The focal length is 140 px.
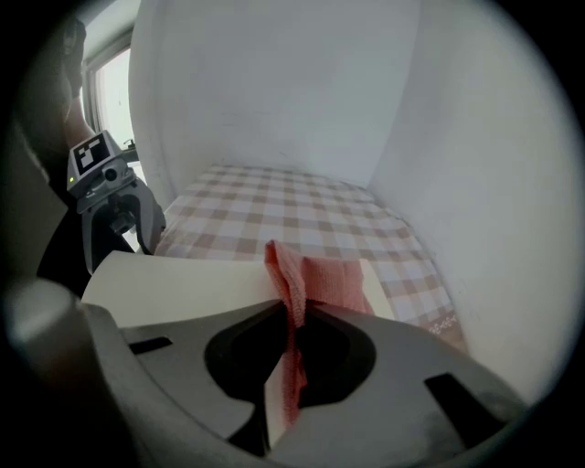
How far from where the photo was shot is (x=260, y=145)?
1.513ft

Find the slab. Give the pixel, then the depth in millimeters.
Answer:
(184,279), 112 millimeters

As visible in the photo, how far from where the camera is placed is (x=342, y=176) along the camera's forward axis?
0.55m

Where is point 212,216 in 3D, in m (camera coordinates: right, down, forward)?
(-0.169, -0.032, 0.262)

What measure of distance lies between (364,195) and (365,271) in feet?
1.22

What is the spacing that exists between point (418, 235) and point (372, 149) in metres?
0.38

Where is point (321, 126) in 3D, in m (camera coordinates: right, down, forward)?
(0.098, -0.377, 0.422)

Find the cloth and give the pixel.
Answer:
[315, 279]

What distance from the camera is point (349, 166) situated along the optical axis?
51.9cm

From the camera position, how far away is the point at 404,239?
302 mm

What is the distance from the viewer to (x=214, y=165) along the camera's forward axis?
0.46 m

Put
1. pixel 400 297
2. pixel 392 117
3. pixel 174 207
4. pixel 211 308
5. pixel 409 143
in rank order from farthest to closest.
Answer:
pixel 392 117
pixel 409 143
pixel 174 207
pixel 400 297
pixel 211 308

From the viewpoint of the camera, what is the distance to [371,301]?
121 millimetres

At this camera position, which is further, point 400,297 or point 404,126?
point 404,126

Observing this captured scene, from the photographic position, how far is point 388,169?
446 mm

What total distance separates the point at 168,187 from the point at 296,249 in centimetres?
67.5

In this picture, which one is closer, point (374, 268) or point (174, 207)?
point (374, 268)

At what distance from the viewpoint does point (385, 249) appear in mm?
271

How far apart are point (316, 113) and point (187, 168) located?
567 millimetres

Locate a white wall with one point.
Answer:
(275,92)
